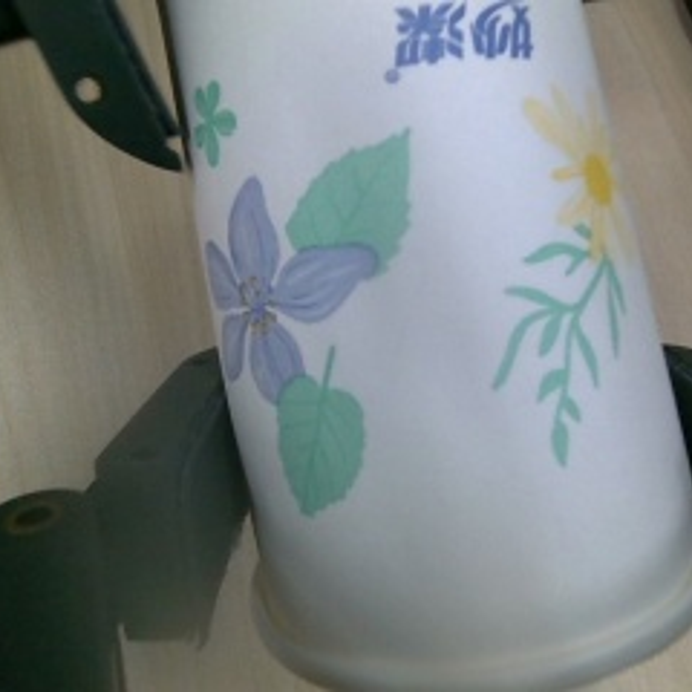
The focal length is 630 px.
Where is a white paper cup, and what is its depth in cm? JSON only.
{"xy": [494, 552], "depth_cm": 5.4}
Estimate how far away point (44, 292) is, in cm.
15.1
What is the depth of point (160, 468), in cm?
6.1
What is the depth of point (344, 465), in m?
0.056
